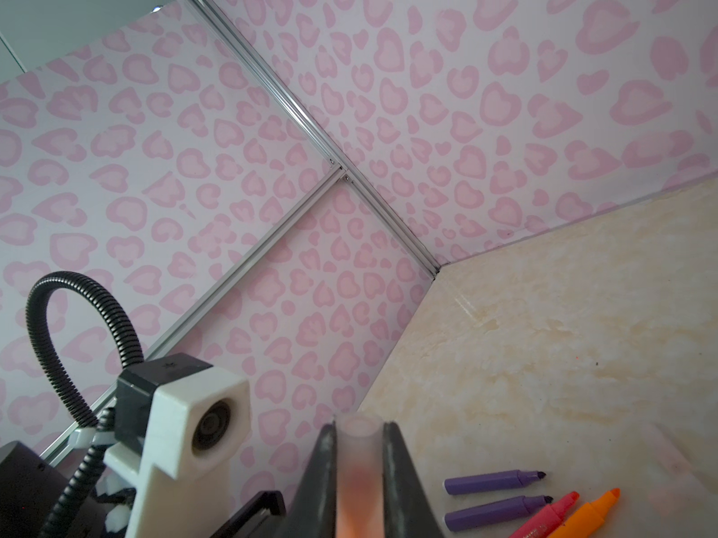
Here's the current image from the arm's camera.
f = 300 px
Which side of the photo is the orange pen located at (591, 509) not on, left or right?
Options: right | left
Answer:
left
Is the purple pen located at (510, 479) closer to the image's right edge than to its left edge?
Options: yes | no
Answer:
yes
